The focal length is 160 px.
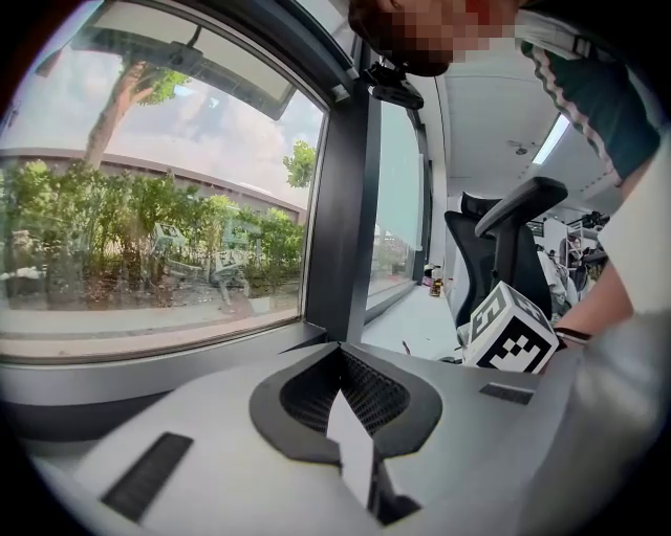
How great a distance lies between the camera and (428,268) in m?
1.738

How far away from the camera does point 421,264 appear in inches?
67.07

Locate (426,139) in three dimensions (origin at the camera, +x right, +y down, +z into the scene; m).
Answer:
(1.306, -1.858, 1.747)

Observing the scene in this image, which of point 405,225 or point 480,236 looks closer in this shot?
point 480,236

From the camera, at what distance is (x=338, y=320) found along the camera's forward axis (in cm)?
29.9

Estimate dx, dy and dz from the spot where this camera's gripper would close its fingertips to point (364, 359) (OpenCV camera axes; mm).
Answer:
(7, -2, -31)

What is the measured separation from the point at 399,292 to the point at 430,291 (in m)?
0.393

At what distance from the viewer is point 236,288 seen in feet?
0.794

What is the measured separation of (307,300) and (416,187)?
5.504 feet

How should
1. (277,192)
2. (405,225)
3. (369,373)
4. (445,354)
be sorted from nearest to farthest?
(369,373) < (277,192) < (445,354) < (405,225)

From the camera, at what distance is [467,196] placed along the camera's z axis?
637mm

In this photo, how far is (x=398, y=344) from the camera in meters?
0.373

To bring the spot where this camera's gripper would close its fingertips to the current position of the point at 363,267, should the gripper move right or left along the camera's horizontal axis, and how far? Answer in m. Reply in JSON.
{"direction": "right", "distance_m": 0.044}

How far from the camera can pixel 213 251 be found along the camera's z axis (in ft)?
0.673

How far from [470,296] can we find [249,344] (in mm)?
653

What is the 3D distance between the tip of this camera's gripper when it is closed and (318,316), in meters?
0.229

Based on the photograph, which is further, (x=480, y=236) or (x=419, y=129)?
(x=419, y=129)

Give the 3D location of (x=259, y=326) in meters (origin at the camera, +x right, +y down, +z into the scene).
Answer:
(-0.147, 0.114, 0.276)

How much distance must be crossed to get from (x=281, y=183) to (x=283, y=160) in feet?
0.166

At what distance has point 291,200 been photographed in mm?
310

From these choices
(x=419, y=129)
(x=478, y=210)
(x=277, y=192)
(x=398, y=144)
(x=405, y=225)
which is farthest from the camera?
(x=419, y=129)

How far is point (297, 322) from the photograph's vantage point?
0.333 metres

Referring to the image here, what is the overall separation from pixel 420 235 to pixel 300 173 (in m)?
1.782

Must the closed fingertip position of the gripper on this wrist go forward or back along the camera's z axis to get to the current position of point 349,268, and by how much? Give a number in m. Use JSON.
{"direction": "forward", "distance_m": 0.177}

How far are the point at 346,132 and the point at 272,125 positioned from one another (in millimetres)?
162

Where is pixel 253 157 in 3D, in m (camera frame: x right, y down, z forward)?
(-0.146, -0.193, 0.226)

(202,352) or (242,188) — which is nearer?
(202,352)
